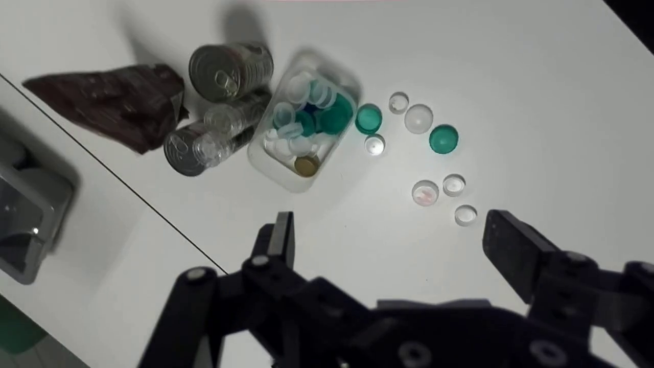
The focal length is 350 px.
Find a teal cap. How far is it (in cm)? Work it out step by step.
Location: (443, 137)
Edges: (444, 124), (444, 154)
Span in the image = 154 - 124 = 30 px
Physical span ≈ 4.2 cm
Distance = focal length × physical span / span in the image = 350 × 4.2 / 30 = 49.0 cm
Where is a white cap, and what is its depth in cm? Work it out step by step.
Location: (425, 188)
Edges: (412, 193), (438, 193)
Span in the image = 438 - 412 = 26 px
Physical span ≈ 4.0 cm
Distance = focal length × physical span / span in the image = 350 × 4.0 / 26 = 53.8 cm
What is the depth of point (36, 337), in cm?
123.1
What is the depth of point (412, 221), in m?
0.57
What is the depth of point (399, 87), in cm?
49.6
